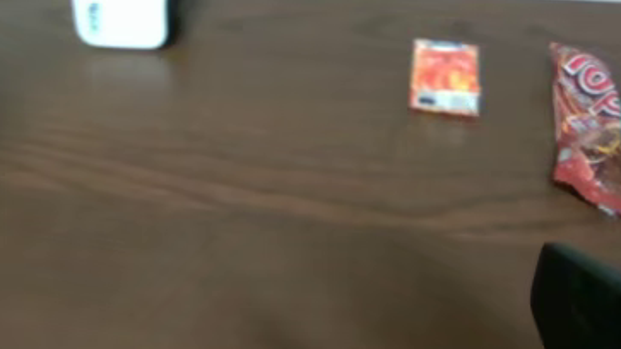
Is it false that the red sachet located at (591, 166) sits right of the photo's centre?
no

If the orange box located at (445, 89) were slid straight up to the top edge of the photo, would it still be in the left half?
no

